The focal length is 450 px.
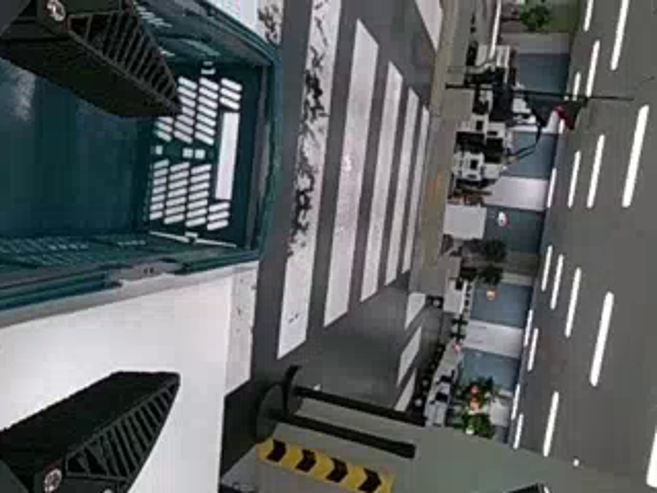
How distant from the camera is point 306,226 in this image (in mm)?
2842

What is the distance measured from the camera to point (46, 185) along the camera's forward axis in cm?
40.0

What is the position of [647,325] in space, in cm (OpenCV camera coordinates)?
(317.7, 78.8, 426.9)

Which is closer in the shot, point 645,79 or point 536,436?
point 645,79

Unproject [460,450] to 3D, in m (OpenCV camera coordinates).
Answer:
(0.845, 1.305, 2.799)

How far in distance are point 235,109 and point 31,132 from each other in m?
0.177

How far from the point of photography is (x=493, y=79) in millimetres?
8116

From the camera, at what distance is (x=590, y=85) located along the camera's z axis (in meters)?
9.256

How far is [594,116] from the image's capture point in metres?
8.489

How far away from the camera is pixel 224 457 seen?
2.312 m

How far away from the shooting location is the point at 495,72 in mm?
8137

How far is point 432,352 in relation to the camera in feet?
37.343

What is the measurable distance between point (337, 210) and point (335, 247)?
286mm

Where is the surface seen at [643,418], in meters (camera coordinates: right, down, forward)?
(2.929, 1.597, 3.988)

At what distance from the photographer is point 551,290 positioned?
10855 mm

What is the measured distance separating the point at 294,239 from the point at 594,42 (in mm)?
10193

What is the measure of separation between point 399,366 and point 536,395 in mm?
4958

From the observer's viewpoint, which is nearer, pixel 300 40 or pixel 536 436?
pixel 300 40

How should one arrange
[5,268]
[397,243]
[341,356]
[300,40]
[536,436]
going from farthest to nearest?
[536,436] > [397,243] > [341,356] > [300,40] > [5,268]

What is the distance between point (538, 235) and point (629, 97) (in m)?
9.218

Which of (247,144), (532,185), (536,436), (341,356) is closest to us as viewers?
(247,144)

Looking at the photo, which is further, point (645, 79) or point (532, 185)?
point (532, 185)

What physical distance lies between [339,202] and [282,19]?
1427 mm
